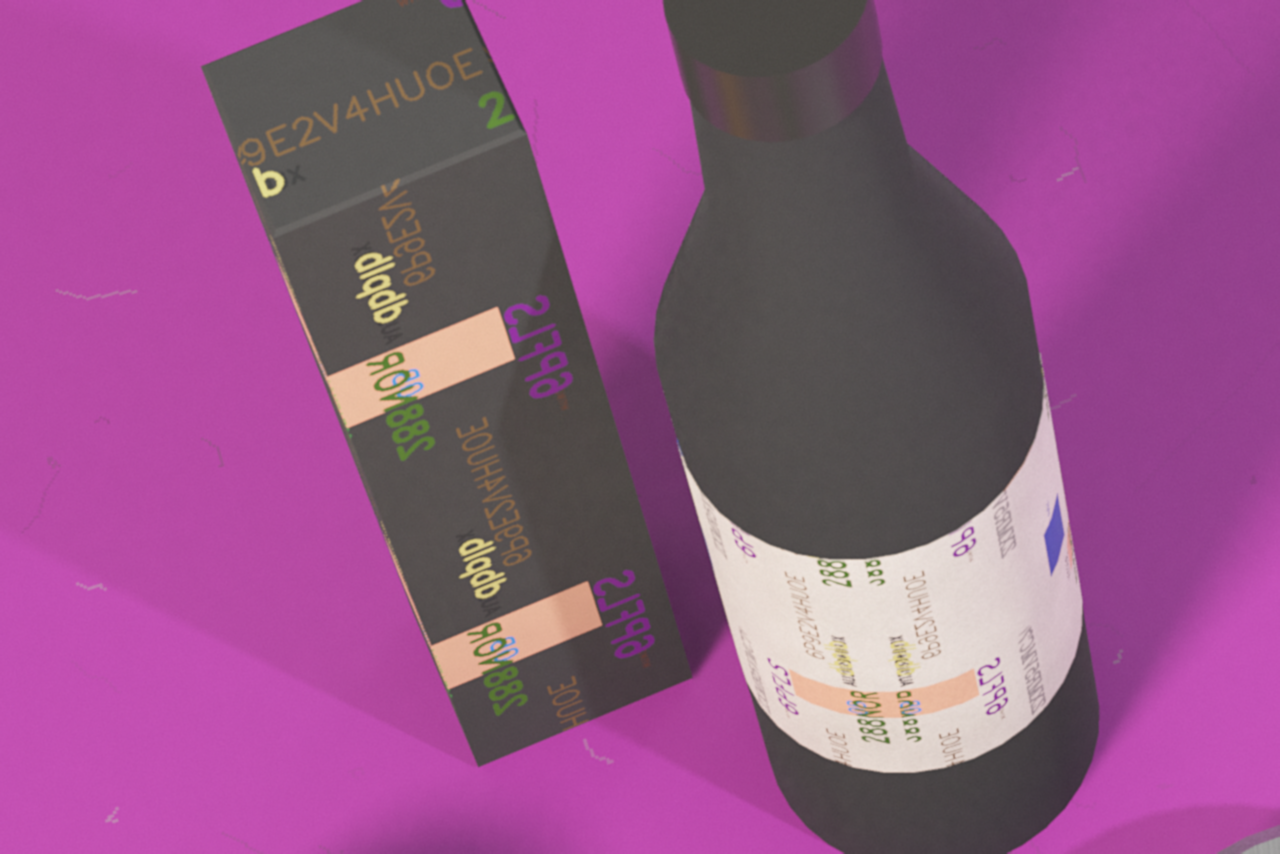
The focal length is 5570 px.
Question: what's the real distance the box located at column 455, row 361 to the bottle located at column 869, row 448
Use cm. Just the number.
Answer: 7.6

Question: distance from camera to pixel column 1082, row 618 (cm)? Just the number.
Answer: 96.0

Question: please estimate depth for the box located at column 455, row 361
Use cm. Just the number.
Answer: 89.6

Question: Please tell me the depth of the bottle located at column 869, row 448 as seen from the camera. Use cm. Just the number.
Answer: 85.9

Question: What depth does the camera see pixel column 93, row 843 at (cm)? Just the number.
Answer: 101.0

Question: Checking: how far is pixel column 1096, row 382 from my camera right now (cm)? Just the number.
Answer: 102.7

